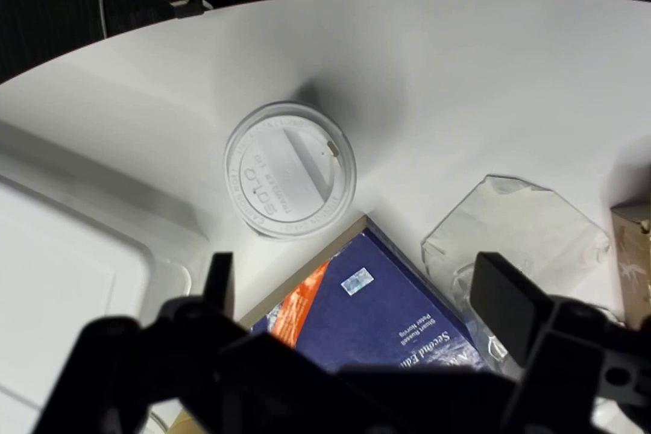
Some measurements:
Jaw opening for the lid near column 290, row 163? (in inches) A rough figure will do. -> 3 in
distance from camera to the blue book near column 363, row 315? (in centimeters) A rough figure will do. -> 36 cm
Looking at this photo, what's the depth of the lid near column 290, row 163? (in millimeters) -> 278 mm
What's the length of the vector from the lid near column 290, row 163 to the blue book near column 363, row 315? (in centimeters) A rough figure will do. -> 16 cm
